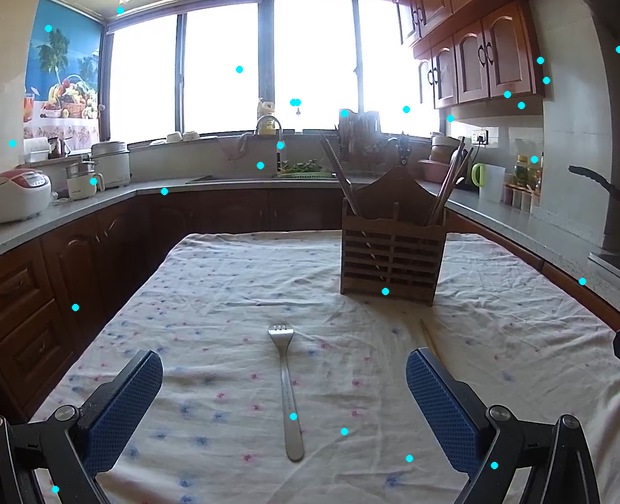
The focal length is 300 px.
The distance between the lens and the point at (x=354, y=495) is 0.150 metres.
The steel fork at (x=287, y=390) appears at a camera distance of 0.249 metres.
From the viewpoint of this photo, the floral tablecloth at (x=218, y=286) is 0.446 metres away.
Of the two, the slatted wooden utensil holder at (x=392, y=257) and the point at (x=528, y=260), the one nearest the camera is the slatted wooden utensil holder at (x=392, y=257).
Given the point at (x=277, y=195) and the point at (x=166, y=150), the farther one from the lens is the point at (x=166, y=150).
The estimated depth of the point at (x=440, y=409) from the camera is 0.079 metres.
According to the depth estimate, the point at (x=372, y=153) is 1.693 metres from the camera.
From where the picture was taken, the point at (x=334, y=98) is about 1.932 metres away.
